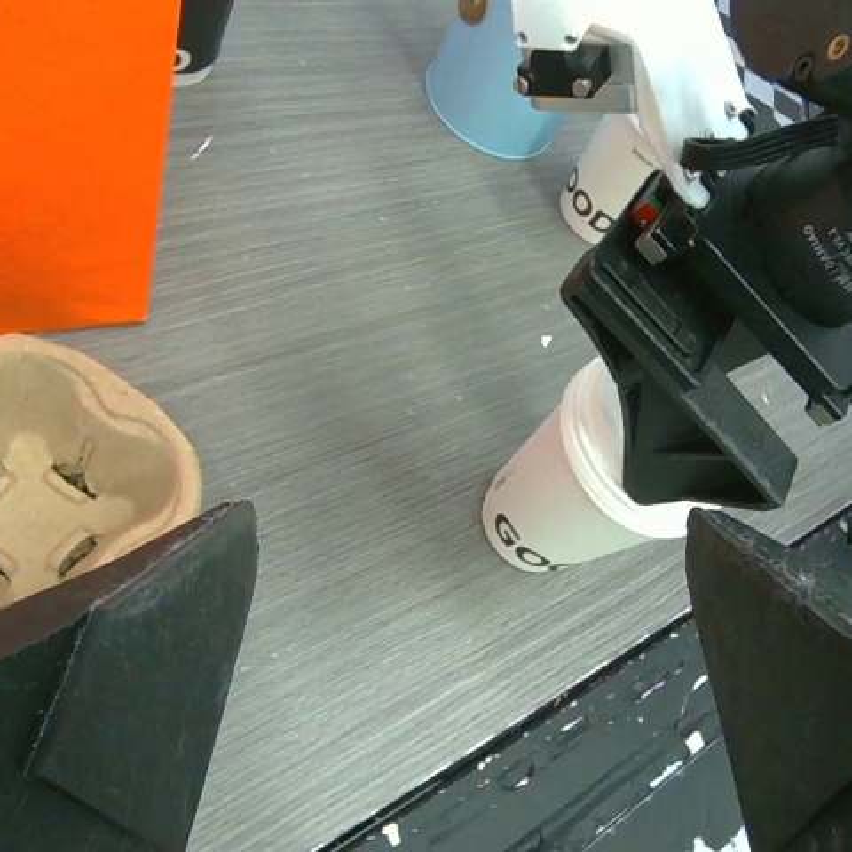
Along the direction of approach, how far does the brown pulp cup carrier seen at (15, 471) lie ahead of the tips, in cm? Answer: 10.0 centimetres
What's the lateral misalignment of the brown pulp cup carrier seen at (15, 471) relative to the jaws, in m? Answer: 0.183 metres to the left
